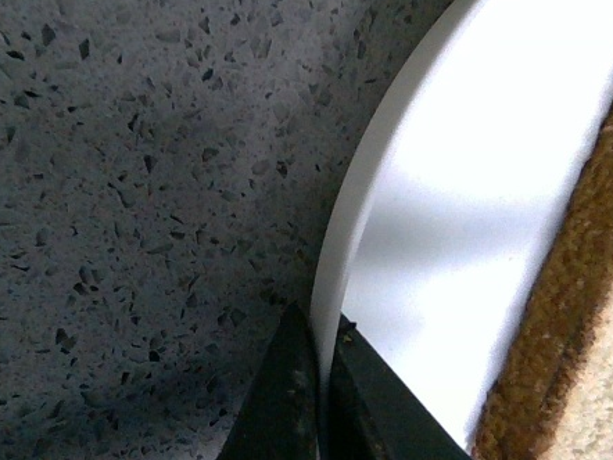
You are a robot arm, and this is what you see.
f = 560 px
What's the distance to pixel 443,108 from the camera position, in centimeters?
10 cm

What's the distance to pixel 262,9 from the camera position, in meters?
0.08 m

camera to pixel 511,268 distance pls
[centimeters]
12 cm

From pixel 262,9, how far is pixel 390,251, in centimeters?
5 cm

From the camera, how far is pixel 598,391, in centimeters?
12 cm

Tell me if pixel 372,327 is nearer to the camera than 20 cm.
Yes

